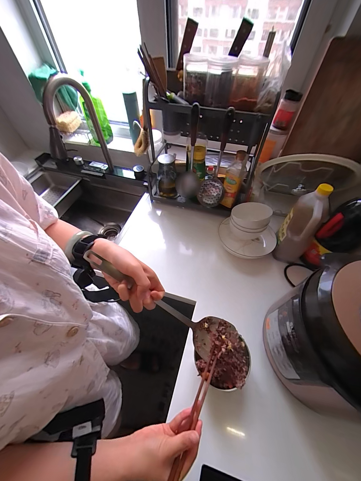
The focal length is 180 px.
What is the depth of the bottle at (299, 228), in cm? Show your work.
Endpoints: (327, 183), (279, 260)
Actual size ≈ 28.9 cm
Size in the image = √((327 - 279)² + (260 - 183)²) = 91 px
Distance = focal length · actual size / size in the image = 180 · 28.9 / 91 = 57.2 cm
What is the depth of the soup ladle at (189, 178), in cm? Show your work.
Endpoints: (193, 104), (193, 197)
Actual size ≈ 34.3 cm
Size in the image = 197 - 104 = 93 px
Distance = focal length · actual size / size in the image = 180 · 34.3 / 93 = 66.4 cm
